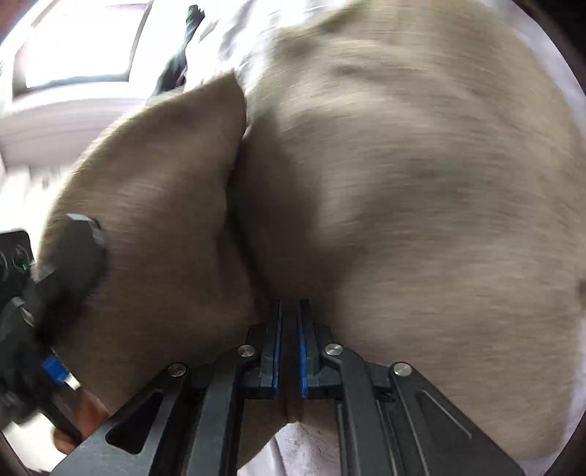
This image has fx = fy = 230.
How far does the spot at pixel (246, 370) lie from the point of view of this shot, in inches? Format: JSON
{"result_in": 2.7}

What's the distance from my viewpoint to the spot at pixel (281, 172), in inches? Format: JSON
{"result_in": 4.2}

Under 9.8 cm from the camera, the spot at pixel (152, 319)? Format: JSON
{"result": true}

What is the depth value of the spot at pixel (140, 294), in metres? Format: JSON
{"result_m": 0.064}

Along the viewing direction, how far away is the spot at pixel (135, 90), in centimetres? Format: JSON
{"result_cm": 102.1}

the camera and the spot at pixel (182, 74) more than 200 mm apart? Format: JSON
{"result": true}

